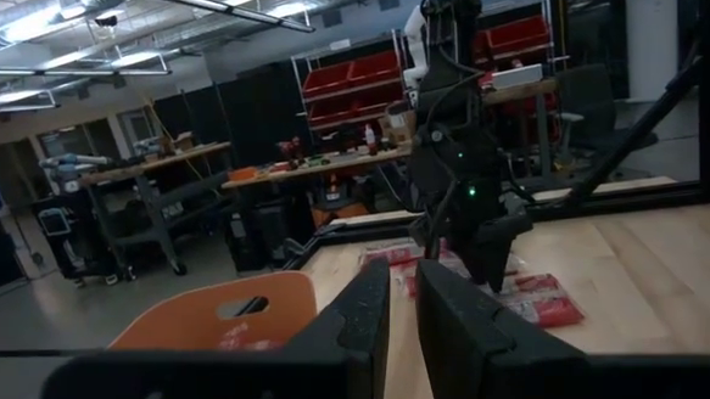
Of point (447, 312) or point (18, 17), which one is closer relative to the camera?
point (447, 312)

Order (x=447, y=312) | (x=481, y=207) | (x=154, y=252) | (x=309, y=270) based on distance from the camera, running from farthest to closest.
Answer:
(x=154, y=252) → (x=309, y=270) → (x=481, y=207) → (x=447, y=312)

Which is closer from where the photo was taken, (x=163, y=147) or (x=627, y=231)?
(x=627, y=231)

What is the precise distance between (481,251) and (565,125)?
2.73 m

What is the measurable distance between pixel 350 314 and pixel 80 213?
4.34 m

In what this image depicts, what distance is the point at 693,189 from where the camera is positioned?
24.82 inches

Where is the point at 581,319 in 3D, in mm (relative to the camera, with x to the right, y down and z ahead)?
(256, 135, 428)

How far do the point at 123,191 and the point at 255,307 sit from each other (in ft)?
12.77

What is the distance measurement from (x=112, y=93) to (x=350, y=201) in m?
4.09

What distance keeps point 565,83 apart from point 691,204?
2474 mm

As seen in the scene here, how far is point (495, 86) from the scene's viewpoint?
2481 millimetres

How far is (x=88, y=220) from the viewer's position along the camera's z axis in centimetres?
366.4

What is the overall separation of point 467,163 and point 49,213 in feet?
14.15

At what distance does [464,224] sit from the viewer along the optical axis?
0.45 metres

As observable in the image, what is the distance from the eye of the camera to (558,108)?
276.7 centimetres

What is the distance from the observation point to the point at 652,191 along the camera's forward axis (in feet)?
2.19

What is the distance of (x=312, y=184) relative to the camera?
10.075ft

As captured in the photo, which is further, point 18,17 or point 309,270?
point 18,17

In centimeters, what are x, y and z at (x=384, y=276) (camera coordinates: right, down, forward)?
(0.7, 1.8, 9.0)

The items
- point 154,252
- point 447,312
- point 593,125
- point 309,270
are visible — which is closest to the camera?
point 447,312

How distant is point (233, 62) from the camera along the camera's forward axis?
5159 mm

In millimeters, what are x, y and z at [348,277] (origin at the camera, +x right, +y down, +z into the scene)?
(-10, 138, 692)

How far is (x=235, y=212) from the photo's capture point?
318.5cm
